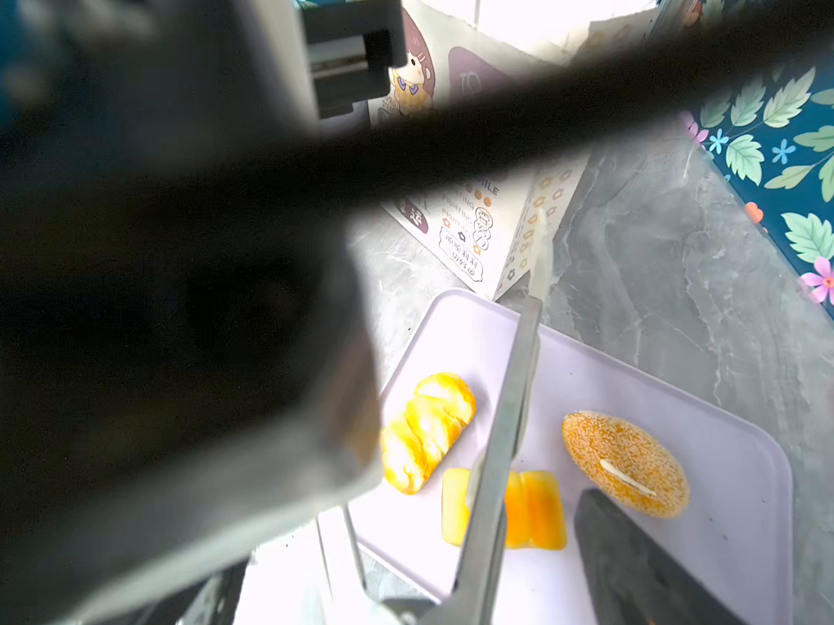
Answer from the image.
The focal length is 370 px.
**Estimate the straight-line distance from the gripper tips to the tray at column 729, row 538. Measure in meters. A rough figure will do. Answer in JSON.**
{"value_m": 0.40}

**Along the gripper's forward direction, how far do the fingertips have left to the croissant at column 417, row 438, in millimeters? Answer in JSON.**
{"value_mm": 177}

